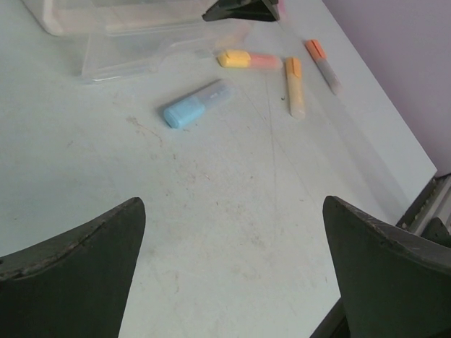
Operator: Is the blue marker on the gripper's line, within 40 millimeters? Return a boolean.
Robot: False
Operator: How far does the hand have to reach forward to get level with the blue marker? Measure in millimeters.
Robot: The remaining forward travel before the fingers are even with the blue marker is 164 millimeters.
